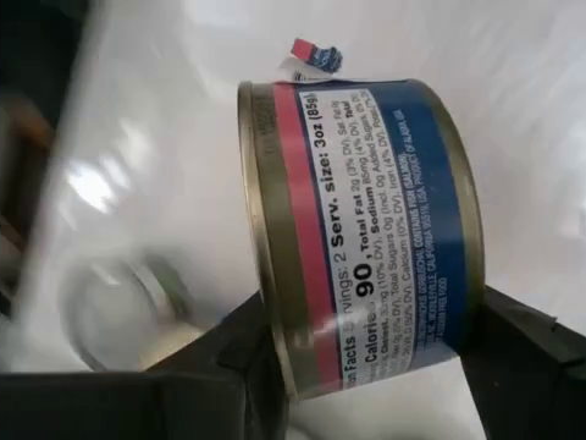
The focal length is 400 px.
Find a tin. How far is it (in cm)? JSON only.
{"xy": [358, 226], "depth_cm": 7.2}
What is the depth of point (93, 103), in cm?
31.1
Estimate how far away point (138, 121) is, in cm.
29.5
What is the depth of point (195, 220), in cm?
28.0
